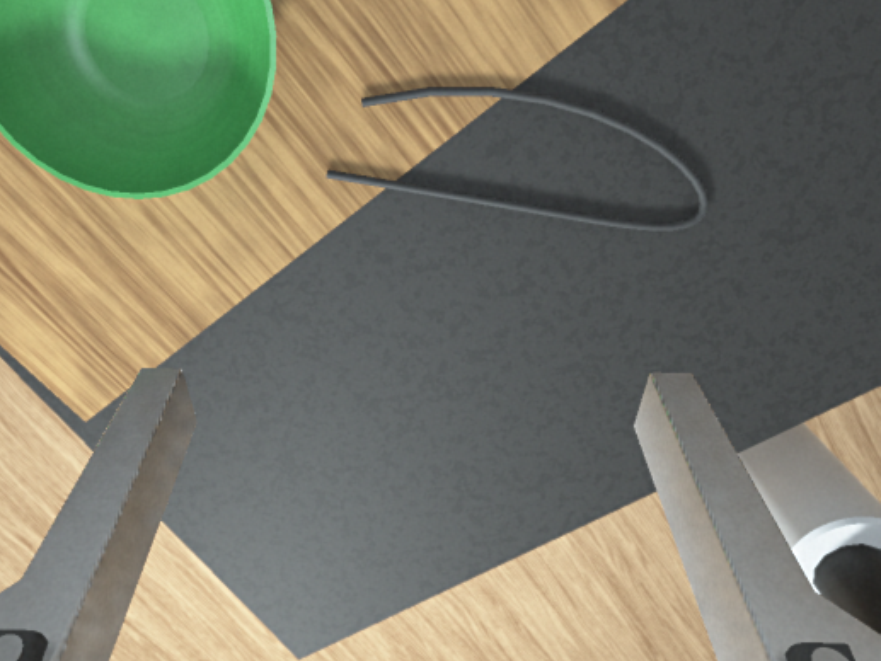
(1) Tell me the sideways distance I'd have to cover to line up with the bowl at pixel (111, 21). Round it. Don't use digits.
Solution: Left sixteen centimetres.
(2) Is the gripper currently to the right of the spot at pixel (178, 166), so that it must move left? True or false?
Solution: True.
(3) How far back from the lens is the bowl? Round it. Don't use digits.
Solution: Thirty-four centimetres.
